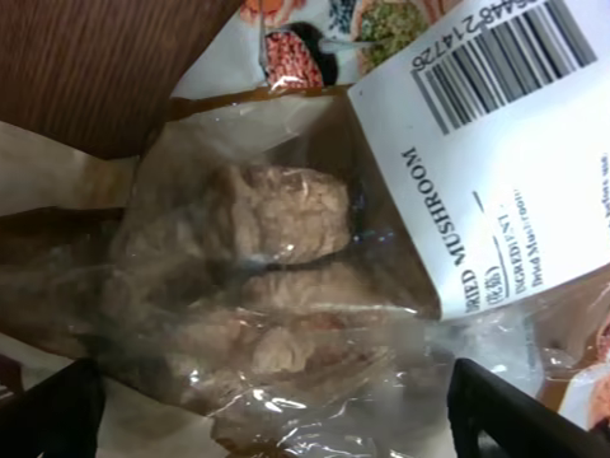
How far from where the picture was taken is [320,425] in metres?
0.108

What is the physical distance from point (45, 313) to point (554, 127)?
0.123 meters

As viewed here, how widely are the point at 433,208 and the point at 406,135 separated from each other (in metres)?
0.016

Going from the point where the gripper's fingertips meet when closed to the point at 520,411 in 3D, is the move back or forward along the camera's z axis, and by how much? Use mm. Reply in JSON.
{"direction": "back", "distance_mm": 23}

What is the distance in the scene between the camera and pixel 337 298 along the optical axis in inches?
3.75

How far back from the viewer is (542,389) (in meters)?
0.111

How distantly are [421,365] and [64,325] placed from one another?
0.298 ft

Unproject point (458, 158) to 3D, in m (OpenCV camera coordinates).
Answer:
(0.031, -0.014, 0.085)

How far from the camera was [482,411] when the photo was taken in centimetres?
8.3

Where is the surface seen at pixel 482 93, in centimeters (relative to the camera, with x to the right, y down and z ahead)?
(3.5, -2.7, 8.3)

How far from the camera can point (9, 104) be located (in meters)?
0.117

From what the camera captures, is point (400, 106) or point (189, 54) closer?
point (400, 106)

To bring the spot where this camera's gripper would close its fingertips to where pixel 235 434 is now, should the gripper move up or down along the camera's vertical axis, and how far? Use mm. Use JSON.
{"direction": "down", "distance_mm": 18}

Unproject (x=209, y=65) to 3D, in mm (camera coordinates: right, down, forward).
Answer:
(-25, -43, 106)

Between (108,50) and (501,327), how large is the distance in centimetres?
12.8

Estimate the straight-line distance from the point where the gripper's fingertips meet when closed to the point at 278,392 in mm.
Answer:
9

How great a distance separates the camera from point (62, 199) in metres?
0.119

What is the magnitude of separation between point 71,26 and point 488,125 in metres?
0.111

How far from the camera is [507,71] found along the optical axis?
82 mm

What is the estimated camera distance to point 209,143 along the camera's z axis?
0.101m

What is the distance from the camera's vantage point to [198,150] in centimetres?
10.0

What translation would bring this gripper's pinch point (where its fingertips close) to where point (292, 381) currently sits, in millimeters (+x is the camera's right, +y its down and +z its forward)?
(4, 3, 6)

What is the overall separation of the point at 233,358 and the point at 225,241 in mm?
28
